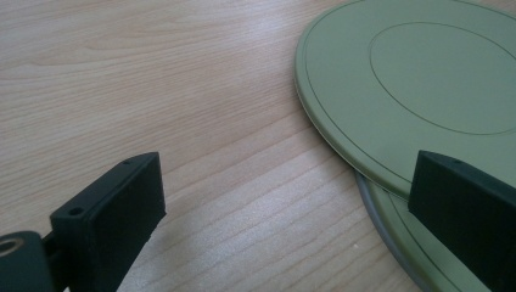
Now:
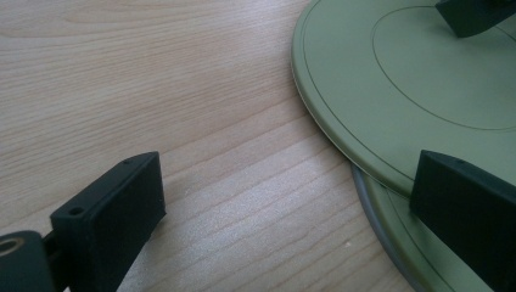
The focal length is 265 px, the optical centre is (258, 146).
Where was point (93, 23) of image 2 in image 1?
[112, 49]
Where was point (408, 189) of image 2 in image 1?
[407, 191]
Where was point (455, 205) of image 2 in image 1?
[451, 204]
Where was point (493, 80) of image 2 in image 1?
[485, 89]
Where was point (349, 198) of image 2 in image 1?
[355, 203]
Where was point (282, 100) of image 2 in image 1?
[288, 113]
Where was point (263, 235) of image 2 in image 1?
[275, 239]
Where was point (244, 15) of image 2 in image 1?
[249, 36]
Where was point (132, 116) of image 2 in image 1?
[150, 133]
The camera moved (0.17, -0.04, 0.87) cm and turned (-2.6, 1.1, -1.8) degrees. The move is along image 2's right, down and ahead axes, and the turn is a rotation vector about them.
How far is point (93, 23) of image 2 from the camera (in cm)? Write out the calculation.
Same point in image 1: (112, 49)
Lens distortion: small
Corrected for the turn = (112, 49) rotated by (2.6, -1.1, 1.8) degrees = (106, 29)
Disparity in x = 106 − 93 = 13 px
Pixels from centre = 106 − 258 = -152 px
Depth = (focal length × move right − pixels from centre × move ahead) ÷ disparity = (265 × 0.17 − (-152) × 0.87) ÷ 13 = (45.05 − (-132.24)) ÷ 13 = 177.29 ÷ 13 = 13.6 cm
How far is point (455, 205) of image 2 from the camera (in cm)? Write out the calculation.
Same point in image 1: (451, 204)
Lens distortion: small
Corrected for the turn = (451, 204) rotated by (2.6, -1.1, 1.8) degrees = (440, 197)
Disparity in x = 440 − 455 = -15 px
Pixels from centre = 440 − 258 = 182 px
Depth = (focal length × move right − pixels from centre × move ahead) ÷ disparity = (265 × 0.17 − 182 × 0.87) ÷ (-15) = (45.05 − 158.34) ÷ (-15) = -113.29 ÷ (-15) = 7.6 cm
